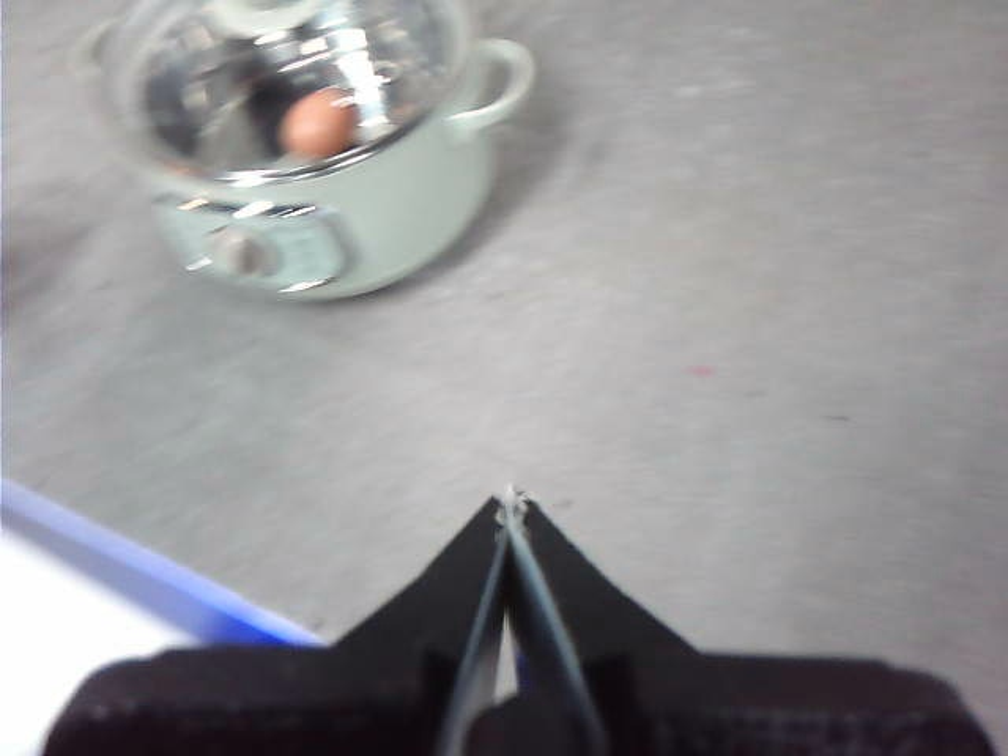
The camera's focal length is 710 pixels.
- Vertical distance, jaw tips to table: 11.7 inches
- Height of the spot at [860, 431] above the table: 0.0 inches
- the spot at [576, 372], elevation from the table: 0.0 inches
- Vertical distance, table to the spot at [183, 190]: 4.7 inches
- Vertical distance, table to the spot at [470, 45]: 5.0 inches
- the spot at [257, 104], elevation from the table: 2.5 inches
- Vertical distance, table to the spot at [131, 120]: 4.8 inches
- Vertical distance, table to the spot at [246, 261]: 3.2 inches
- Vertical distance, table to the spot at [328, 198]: 4.5 inches
